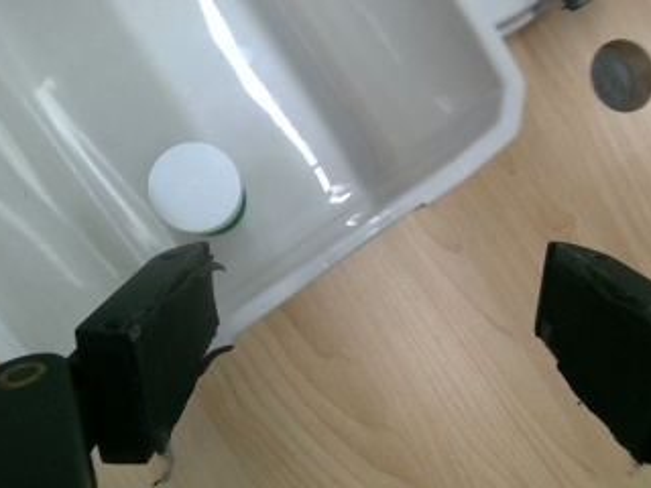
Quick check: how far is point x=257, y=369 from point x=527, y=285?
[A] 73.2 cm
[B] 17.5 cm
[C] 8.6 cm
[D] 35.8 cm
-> B
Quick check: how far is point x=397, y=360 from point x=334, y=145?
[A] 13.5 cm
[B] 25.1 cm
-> A
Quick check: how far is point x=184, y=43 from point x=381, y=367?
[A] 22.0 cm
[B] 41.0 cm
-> A
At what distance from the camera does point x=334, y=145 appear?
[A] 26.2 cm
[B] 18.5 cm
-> A
